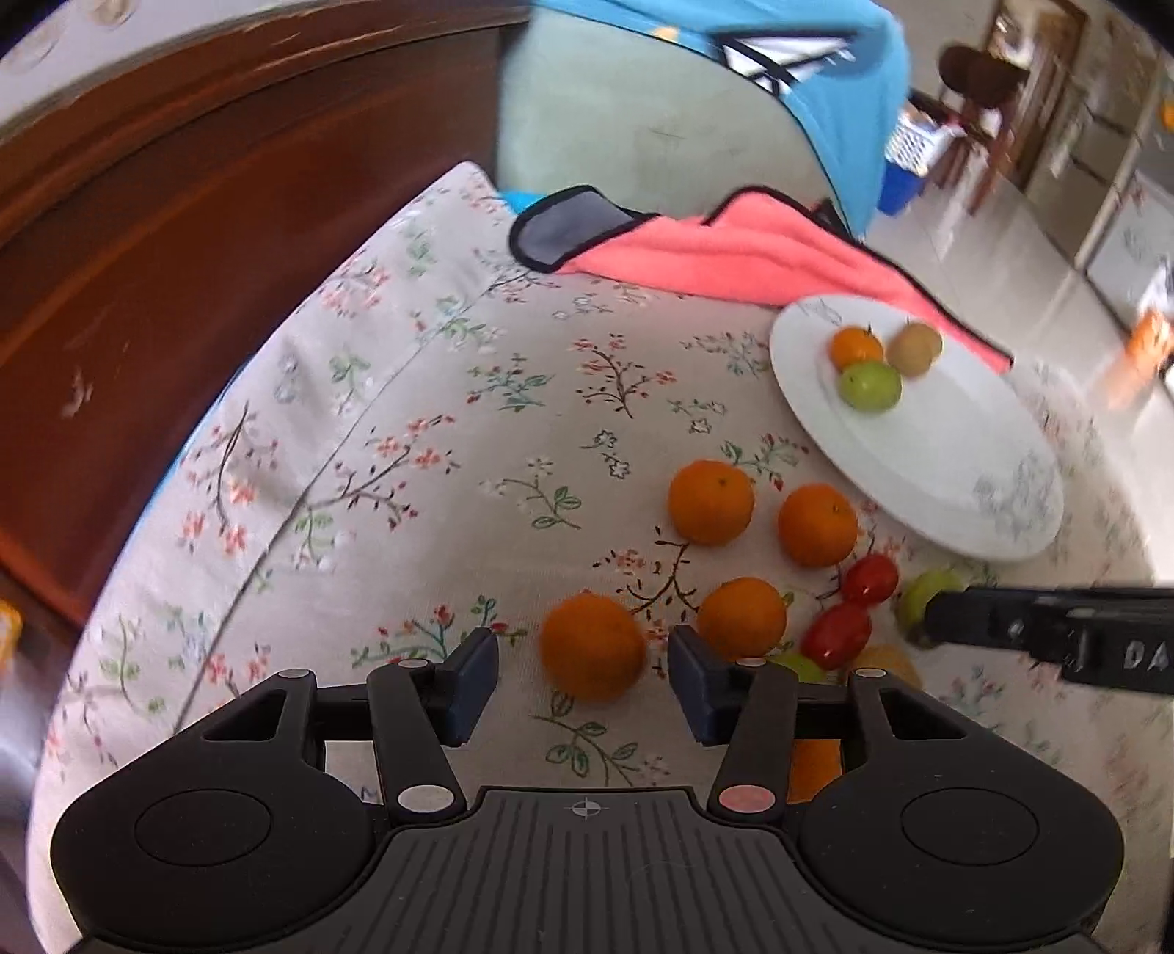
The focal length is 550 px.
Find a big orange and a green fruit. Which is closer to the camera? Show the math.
Big orange: at (593, 647), depth ~ 14.0 cm
Green fruit: at (870, 385), depth ~ 24.8 cm
Compare the depths: 14.0 < 24.8
Closer to the camera: big orange
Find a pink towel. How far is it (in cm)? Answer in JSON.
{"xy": [760, 253], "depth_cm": 31.3}
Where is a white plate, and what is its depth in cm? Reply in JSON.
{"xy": [955, 461], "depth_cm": 25.3}
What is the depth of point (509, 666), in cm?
17.3
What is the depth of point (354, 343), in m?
0.238
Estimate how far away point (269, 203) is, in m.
0.184
